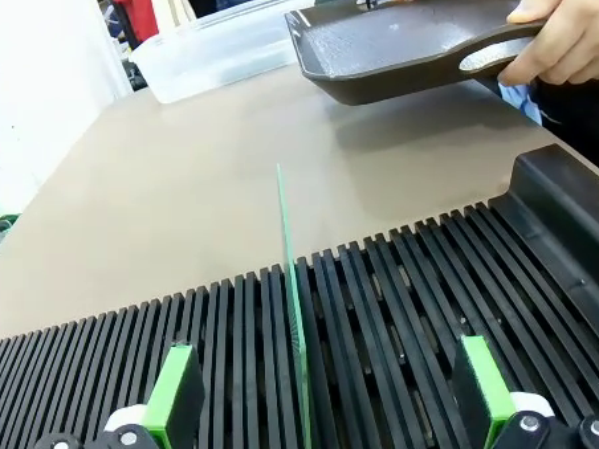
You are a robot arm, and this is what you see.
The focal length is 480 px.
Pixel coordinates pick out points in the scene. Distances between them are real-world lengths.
line length pixel 434,448 to pixel 172,166: 444 millimeters
line length pixel 73,110 to pixel 20,12: 493 millimeters
line length pixel 555,349 to pixel 353,64: 354 millimeters
